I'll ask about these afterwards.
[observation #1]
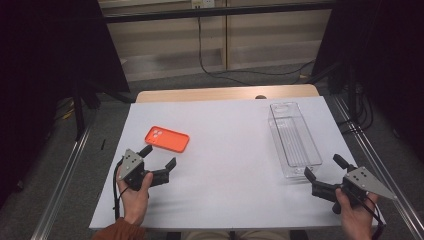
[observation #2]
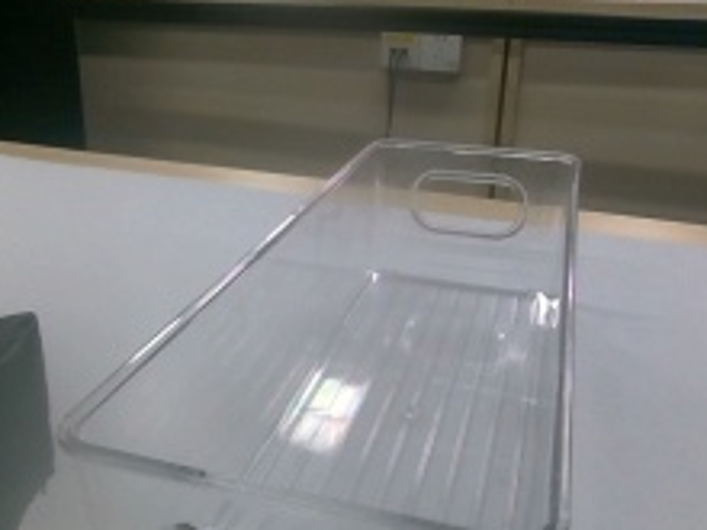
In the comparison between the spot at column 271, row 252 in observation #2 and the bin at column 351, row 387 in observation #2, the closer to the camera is the spot at column 271, row 252 in observation #2.
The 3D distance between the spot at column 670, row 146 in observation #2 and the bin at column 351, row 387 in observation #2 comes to 139.2 cm.
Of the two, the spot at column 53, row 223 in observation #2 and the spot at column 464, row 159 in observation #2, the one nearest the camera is the spot at column 464, row 159 in observation #2.
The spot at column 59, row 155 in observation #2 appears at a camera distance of 66.3 cm.
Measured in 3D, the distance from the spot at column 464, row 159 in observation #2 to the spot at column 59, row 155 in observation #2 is 46.5 cm.
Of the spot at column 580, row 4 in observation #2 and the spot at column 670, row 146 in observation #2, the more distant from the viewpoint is the spot at column 670, row 146 in observation #2.
